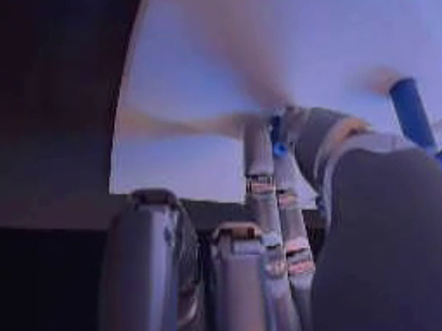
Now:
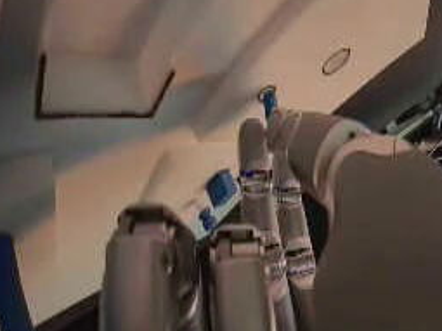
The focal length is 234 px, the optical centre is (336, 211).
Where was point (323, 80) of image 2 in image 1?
out of view
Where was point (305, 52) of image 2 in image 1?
out of view
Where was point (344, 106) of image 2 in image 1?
out of view
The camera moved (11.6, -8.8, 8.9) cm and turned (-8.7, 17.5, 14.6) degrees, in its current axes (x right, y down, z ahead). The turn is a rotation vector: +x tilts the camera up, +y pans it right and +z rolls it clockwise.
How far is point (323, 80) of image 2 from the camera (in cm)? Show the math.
Match in image 1: out of view, so can't triangulate
Depth: about 15.9 cm
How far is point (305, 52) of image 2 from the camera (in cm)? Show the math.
Match in image 1: out of view, so can't triangulate
Depth: about 11.6 cm
